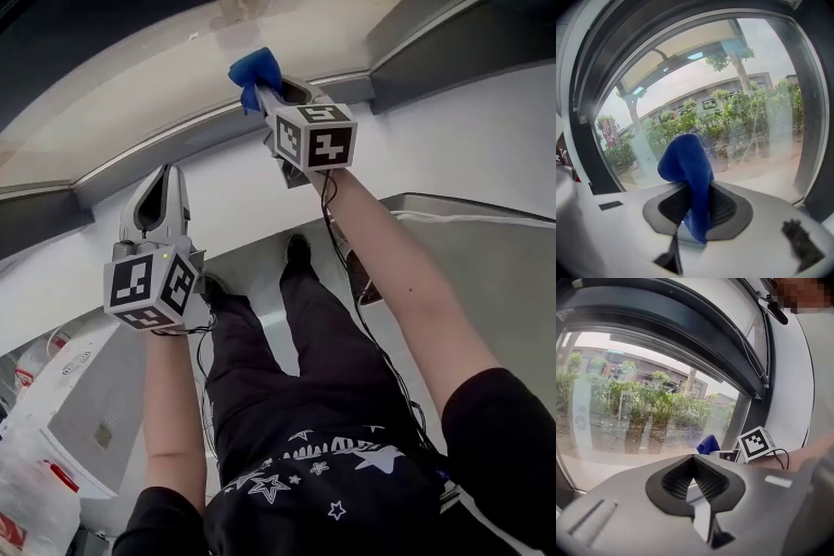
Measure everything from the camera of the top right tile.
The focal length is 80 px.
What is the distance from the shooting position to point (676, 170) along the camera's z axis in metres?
0.11

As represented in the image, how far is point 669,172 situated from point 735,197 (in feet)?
0.29

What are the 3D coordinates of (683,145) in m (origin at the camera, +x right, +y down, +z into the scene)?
(-0.014, 0.008, 0.099)

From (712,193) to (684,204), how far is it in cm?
3.6

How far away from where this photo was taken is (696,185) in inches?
3.30

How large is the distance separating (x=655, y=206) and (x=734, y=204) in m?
0.06

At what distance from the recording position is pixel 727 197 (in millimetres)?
58

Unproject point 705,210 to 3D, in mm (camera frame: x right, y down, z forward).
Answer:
(12, 90, 83)

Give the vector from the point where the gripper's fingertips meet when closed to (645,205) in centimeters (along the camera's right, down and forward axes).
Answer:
(-3.8, -0.5, -6.1)

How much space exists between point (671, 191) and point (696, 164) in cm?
3.9

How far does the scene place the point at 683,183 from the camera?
91 millimetres

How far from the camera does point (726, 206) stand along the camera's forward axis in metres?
0.06

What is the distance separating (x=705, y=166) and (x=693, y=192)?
3.3 cm

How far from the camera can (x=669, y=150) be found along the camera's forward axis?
106mm

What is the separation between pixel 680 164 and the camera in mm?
99

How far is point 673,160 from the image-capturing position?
0.10 metres

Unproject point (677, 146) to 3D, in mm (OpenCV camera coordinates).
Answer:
(-21, 10, 101)

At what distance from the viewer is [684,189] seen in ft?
0.27

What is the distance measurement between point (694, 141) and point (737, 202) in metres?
0.08
